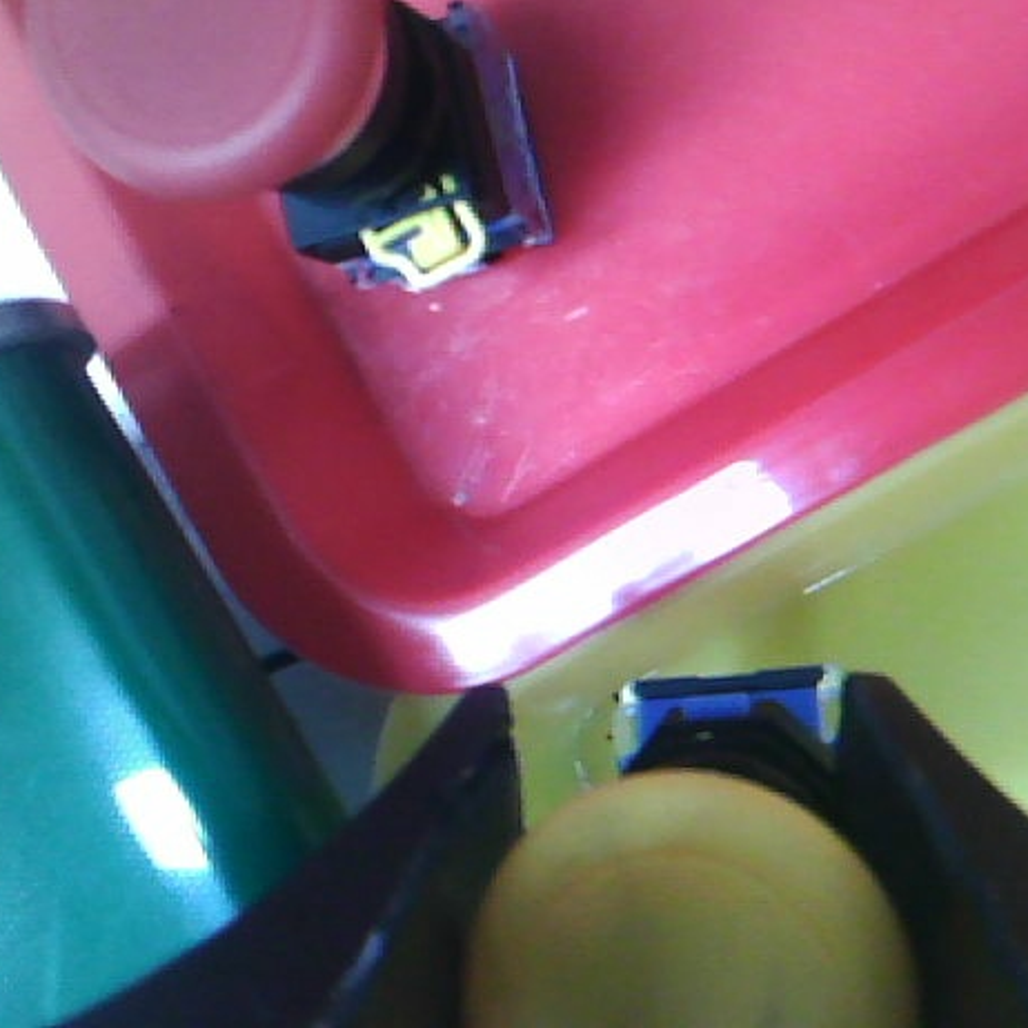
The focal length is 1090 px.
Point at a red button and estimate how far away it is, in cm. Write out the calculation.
Position in the image: (201, 76)
Opposite edges: (41, 77), (379, 77)
Span in the image = 379 − 41 = 338 px
Real span ≈ 3.5 cm
Depth = focal length × real span / span in the image = 1090 × 3.5 / 338 = 11.3 cm
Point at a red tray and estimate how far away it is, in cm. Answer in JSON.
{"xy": [864, 194], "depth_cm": 17.6}
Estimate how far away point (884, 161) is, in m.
0.176
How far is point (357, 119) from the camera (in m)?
0.117
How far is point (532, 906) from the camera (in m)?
0.086
